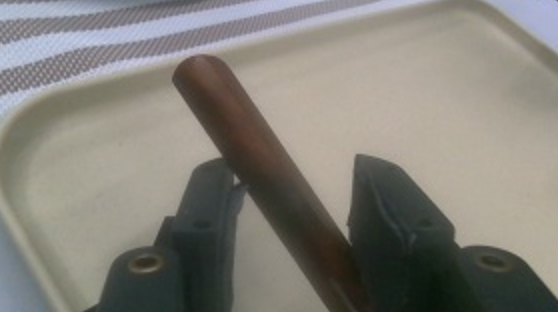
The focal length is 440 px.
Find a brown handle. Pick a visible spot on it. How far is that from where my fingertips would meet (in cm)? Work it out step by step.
Where the fingertips would meet: at (289, 195), depth ≈ 11.4 cm
Brown handle: at (249, 145), depth ≈ 8.8 cm
Ahead = object depth - fingertip depth = 8.8 - 11.4 = -2.6 cm
Right of the fingertips ≈ -1.0 cm
Down from the fingertips ≈ -1.2 cm
Total distance = √(ahead² + right² + down²) = √((-2.6)² + (-1.0)² + (-1.2)²) = 3.0 cm
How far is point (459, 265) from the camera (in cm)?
6.8
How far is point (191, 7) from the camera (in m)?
0.22
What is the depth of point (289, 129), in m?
0.18
